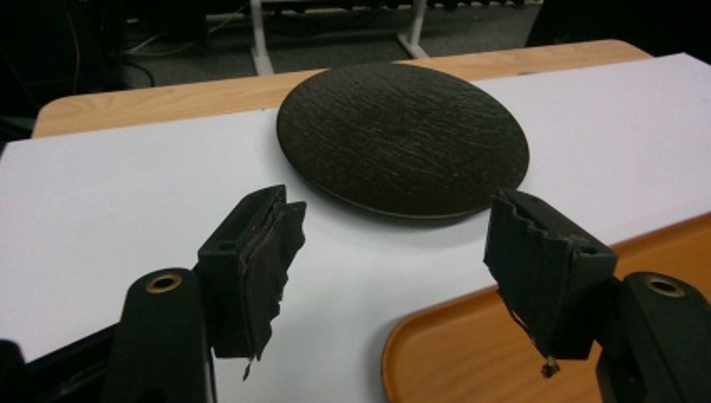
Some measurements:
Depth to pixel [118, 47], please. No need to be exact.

Approximately 155 centimeters.

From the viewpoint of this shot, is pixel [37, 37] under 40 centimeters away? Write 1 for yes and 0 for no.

0

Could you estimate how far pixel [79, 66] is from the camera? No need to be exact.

The depth is 114 centimeters.

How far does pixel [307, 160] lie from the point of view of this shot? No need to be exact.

It's roughly 28 centimeters from the lens.

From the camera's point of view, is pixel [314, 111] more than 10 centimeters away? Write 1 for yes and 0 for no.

1

